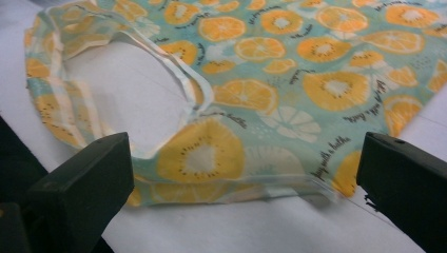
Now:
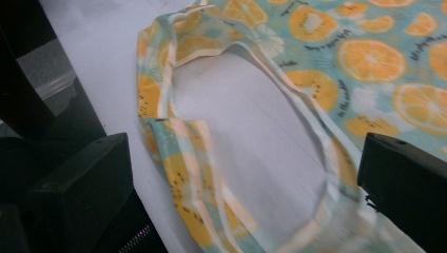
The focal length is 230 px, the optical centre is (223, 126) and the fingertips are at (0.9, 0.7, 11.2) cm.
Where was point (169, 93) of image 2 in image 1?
[60, 73]
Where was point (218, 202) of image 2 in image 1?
[94, 131]
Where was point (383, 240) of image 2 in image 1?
[220, 129]
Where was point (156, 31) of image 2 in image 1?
[39, 24]
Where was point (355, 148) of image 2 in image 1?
[206, 80]
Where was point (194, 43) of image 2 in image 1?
[85, 39]
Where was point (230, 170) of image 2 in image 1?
[114, 117]
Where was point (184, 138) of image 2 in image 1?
[58, 86]
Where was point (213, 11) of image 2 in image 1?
[90, 6]
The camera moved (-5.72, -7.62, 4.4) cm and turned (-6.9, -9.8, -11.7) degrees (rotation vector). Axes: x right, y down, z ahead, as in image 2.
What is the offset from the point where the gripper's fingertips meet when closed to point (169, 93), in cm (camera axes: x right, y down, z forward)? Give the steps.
Match in image 1: (60, 73)
Lens distortion: small
With the camera's turn undone = (60, 73) rotated by (6.9, 9.8, 11.7) degrees = (123, 23)
Disparity in y = 23 − 93 = -70 px
Pixels from centre = 23 − 126 = -103 px
Depth = (focal length × move down − pixels from centre × move ahead) / disparity = (230 × (-7.62) − (-103) × 4.4) / (-70) = (-1752.6 − (-453.2)) / (-70) = -1299.4 / (-70) = 18.6 cm
Right of the camera = (x − centre x) × depth / focal length = (169 − 223) × 18.6 / 230 = -4.4 cm
Down from the camera = (y − centre y) × depth / focal length = (93 − 126) × 18.6 / 230 = -2.7 cm
Offset = (right, down, depth) − fingertips = (-4.4, -2.7, 18.6) − (0.9, 0.7, 11.2) = (-5.3, -3.4, 7.4) cm
Would closing now pinch that exact spot? no
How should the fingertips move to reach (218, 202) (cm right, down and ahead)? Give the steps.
Match in image 1: (94, 131)
Lens distortion: small
With the camera's turn undone = (94, 131) rotated by (6.9, 9.8, 11.7) degrees = (145, 83)
Disparity in y = 83 − 202 = -119 px
Pixels from centre = 83 − 126 = -43 px
Depth = (focal length × move down − pixels from centre × move ahead) / disparity = (230 × (-7.62) − (-43) × 4.4) / (-119) = (-1752.6 − (-189.2)) / (-119) = -1563.4 / (-119) = 13.1 cm
Right of the camera = (x − centre x) × depth / focal length = (218 − 223) × 13.1 / 230 = -0.3 cm
Down from the camera = (y − centre y) × depth / focal length = (202 − 126) × 13.1 / 230 = 4.3 cm
Offset = (right, down, depth) − fingertips = (-0.3, 4.3, 13.1) − (0.9, 0.7, 11.2) = (-1.2, 3.6, 1.9) cm
Would closing now pinch that exact spot? no
